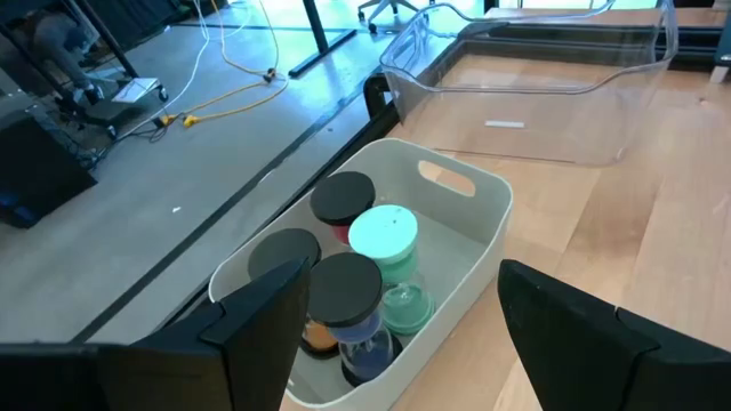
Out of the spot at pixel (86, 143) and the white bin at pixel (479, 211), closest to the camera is the white bin at pixel (479, 211).
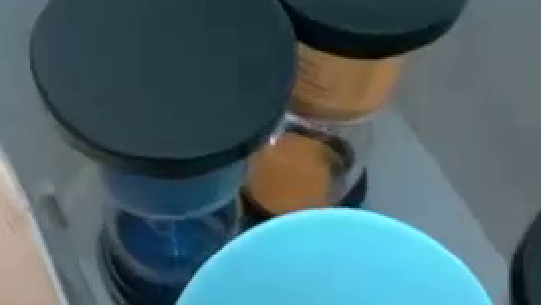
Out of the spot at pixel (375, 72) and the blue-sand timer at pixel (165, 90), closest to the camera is the blue-sand timer at pixel (165, 90).
